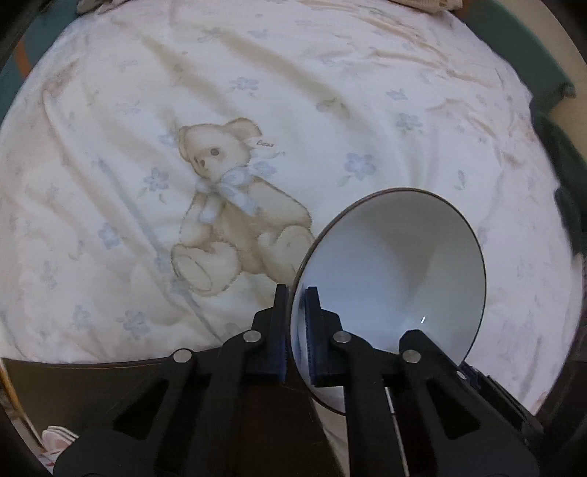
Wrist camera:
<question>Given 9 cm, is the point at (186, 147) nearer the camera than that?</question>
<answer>Nope</answer>
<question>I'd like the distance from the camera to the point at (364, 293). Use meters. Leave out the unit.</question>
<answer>0.121</answer>
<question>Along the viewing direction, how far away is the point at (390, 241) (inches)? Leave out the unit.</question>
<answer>4.4</answer>
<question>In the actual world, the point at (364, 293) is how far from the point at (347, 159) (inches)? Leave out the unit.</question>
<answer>3.5</answer>
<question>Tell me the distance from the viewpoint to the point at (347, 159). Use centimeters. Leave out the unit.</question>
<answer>14.4</answer>
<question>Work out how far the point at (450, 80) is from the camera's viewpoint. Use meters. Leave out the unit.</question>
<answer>0.201</answer>
